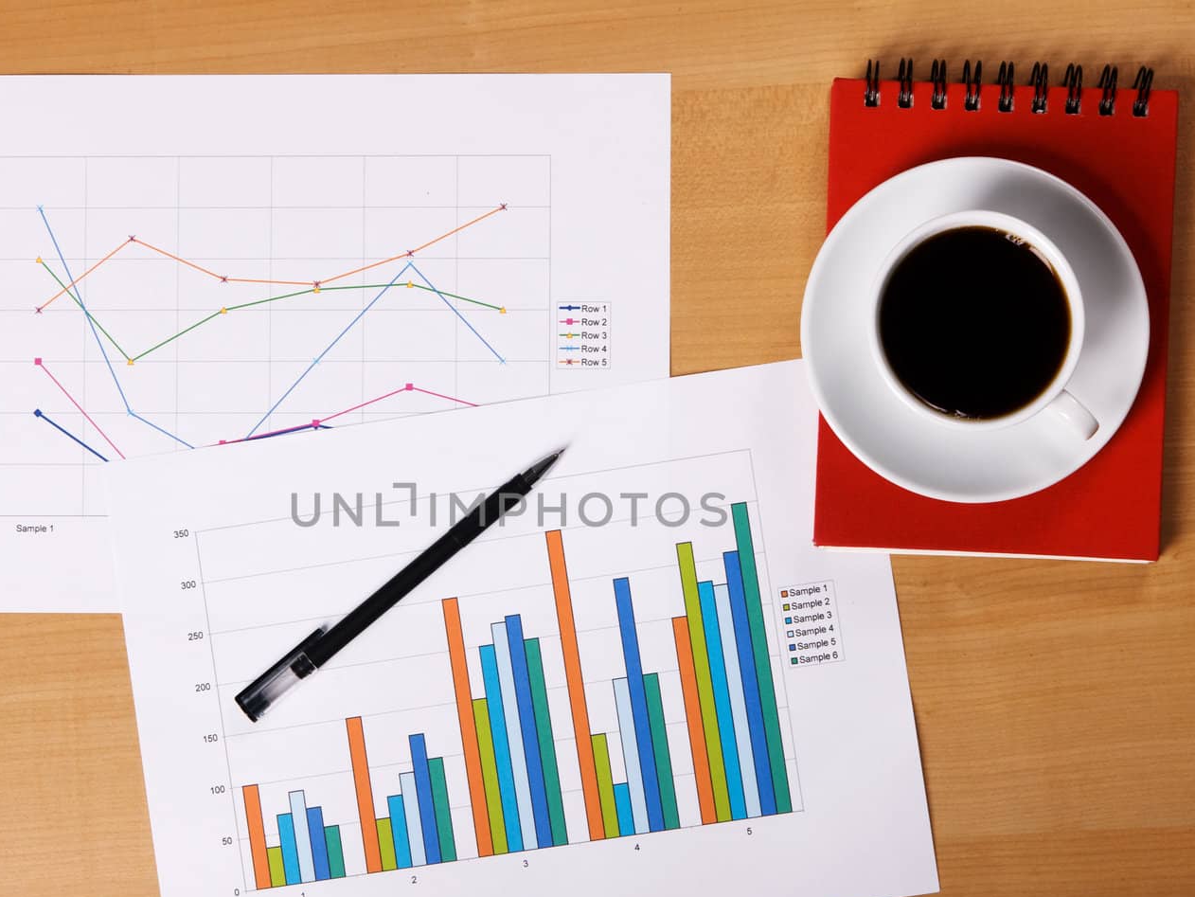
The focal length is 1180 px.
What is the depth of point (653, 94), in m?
0.459
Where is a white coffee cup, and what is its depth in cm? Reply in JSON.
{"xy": [1076, 326], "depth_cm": 40.5}
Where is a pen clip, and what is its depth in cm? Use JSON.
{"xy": [278, 677], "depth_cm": 46.5}
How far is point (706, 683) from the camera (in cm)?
46.7
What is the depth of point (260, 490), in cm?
46.5
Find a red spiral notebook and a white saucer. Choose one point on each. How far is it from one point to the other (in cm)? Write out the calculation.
Red spiral notebook: at (1142, 215), depth ~ 44.6 cm
White saucer: at (970, 446), depth ~ 42.9 cm
Gap across the image ~ 11.4 cm
Depth gap = 44.6 - 42.9 = 1.7 cm
Distance = sqrt(gap across the image**2 + depth gap**2) = sqrt(11.4**2 + 1.7**2) = 11.5 cm
